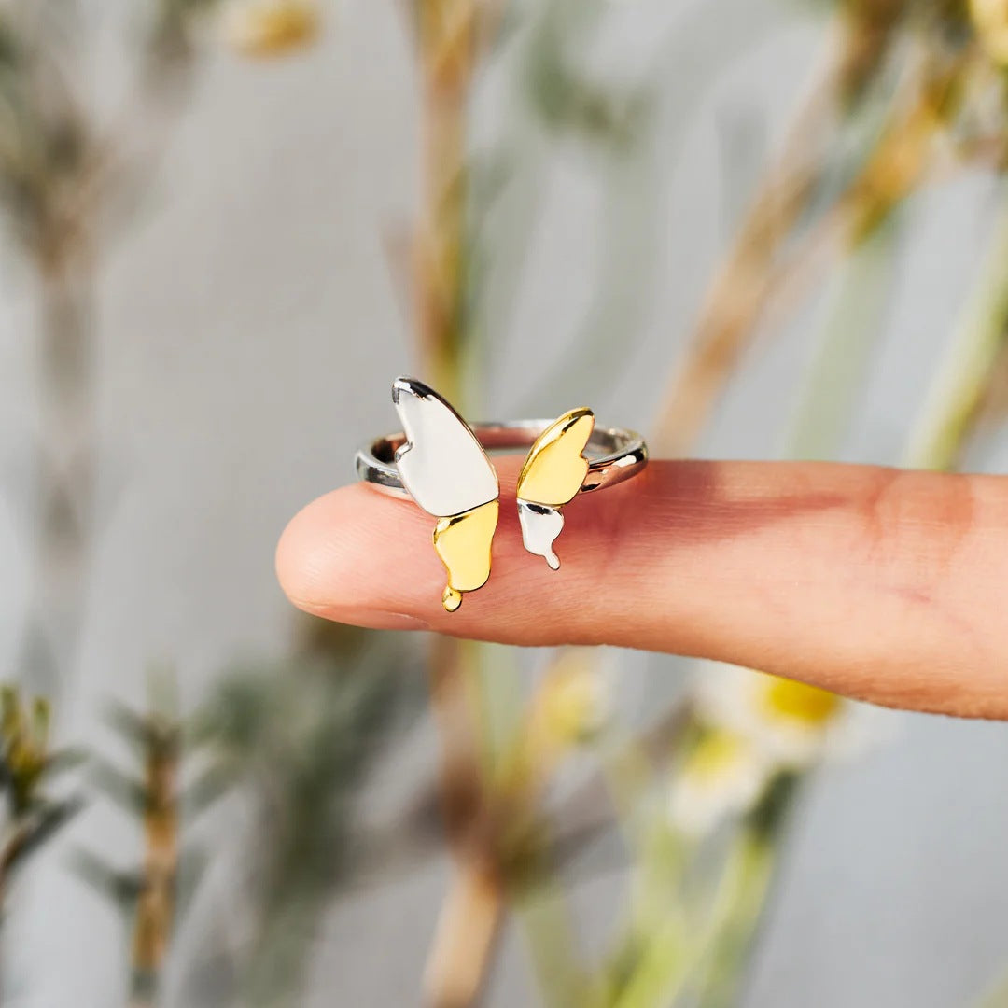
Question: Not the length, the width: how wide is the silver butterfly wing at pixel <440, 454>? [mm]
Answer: 6 mm.

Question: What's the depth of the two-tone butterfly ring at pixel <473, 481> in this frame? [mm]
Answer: 99 mm.

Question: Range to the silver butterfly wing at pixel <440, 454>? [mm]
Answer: 97 mm.

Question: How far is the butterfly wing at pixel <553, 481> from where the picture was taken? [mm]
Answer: 100 mm.

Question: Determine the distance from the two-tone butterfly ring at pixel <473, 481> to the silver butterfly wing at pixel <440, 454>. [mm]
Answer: 3 mm.

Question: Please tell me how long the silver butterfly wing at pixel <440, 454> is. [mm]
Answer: 10 mm.

